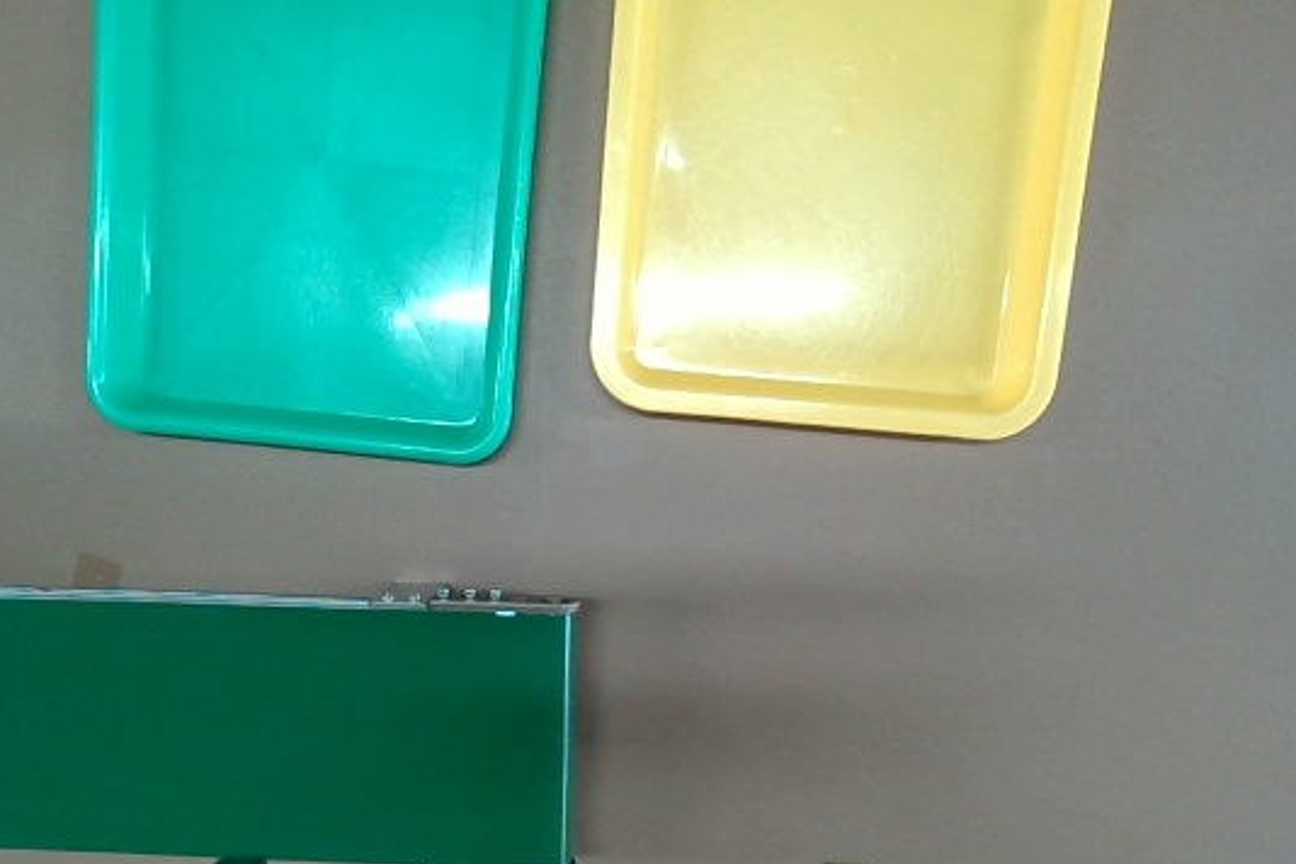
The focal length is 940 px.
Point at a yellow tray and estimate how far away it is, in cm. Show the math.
Pixel: (848, 146)
Opposite edges: (606, 165), (1081, 201)
Span in the image = sqrt((1081 - 606)**2 + (201 - 165)**2) = 476 px
Real span ~ 26.6 cm
Depth = focal length * real span / span in the image = 940 * 26.6 / 476 = 52.5 cm
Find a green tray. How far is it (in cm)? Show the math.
Pixel: (314, 122)
Opposite edges: (93, 200), (528, 211)
Span in the image = sqrt((528 - 93)**2 + (211 - 200)**2) = 435 px
Real span ~ 25.3 cm
Depth = focal length * real span / span in the image = 940 * 25.3 / 435 = 54.7 cm
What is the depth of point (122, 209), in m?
0.546
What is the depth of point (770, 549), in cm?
57.3
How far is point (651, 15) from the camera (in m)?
0.521
